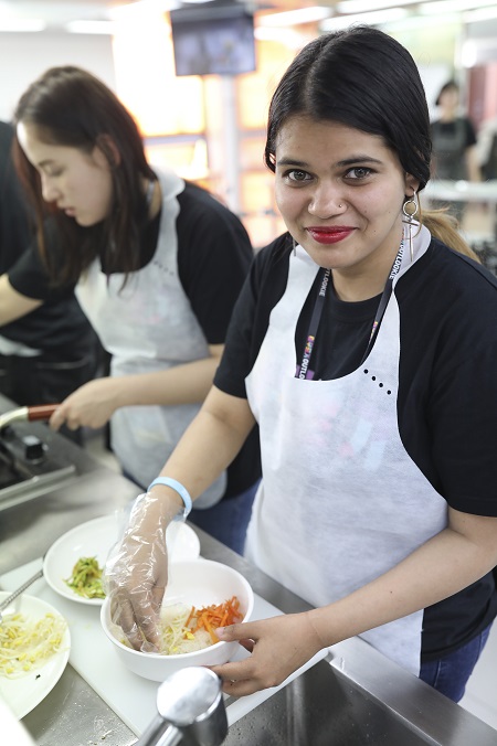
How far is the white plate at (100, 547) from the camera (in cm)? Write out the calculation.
Edges: (50, 588), (184, 524)
Real size ≈ 27.5 cm
Size in the image = √((184 - 50)² + (588 - 524)²) = 148 px
Focal length ≈ 640 px
Depth = focal length · real size / size in the image = 640 · 27.5 / 148 = 118.9 cm
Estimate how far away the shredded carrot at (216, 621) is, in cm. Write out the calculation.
Edges: (183, 631), (243, 616)
Real size ≈ 9.4 cm
Size in the image = √((243 - 183)² + (631 - 616)²) = 62 px
Depth = focal length · real size / size in the image = 640 · 9.4 / 62 = 97.0 cm
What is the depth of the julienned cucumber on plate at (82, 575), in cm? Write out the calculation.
Edges: (90, 556), (90, 599)
Real size ≈ 7.3 cm
Size in the image = 599 - 556 = 43 px
Depth = focal length · real size / size in the image = 640 · 7.3 / 43 = 108.7 cm
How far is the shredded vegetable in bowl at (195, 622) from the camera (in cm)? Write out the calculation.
Edges: (159, 632), (243, 619)
Real size ≈ 12.9 cm
Size in the image = √((243 - 159)² + (632 - 619)²) = 85 px
Depth = focal length · real size / size in the image = 640 · 12.9 / 85 = 97.1 cm
